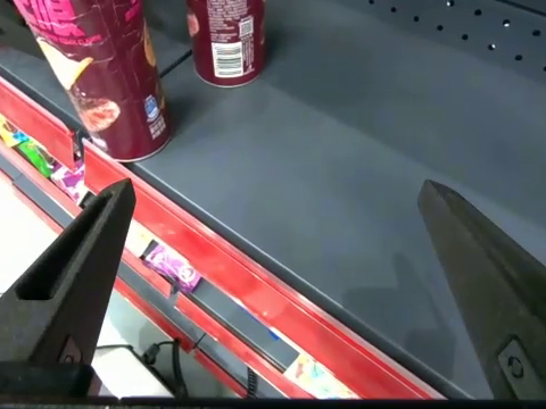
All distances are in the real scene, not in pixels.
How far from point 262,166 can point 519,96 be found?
23.8cm

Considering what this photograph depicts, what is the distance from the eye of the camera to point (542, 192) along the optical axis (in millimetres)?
289

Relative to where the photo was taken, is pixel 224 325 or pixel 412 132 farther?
pixel 224 325

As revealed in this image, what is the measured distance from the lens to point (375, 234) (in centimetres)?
26.3

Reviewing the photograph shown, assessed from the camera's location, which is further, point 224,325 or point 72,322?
point 224,325

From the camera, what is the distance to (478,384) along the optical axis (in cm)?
21.6

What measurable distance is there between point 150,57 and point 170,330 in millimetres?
898

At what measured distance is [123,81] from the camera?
0.22 metres

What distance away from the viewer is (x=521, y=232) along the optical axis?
27.0cm

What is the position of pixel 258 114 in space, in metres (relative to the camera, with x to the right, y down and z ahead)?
(-0.012, -0.077, 0.320)

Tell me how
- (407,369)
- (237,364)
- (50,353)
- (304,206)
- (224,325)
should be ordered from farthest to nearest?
(237,364)
(224,325)
(304,206)
(407,369)
(50,353)

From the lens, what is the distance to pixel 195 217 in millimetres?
265

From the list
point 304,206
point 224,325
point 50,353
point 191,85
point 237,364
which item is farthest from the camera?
point 237,364

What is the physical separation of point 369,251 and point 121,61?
195 millimetres

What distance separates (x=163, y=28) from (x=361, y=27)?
20.2cm

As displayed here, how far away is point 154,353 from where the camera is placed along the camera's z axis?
93.8cm

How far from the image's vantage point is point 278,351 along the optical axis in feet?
1.99

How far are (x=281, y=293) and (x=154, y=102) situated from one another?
15.6cm

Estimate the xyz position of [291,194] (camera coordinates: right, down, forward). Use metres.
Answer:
(0.013, -0.007, 0.277)

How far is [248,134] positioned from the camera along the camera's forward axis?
307 millimetres

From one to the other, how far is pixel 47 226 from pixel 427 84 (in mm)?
1268

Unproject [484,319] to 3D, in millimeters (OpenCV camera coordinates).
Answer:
(50, 28, 93)
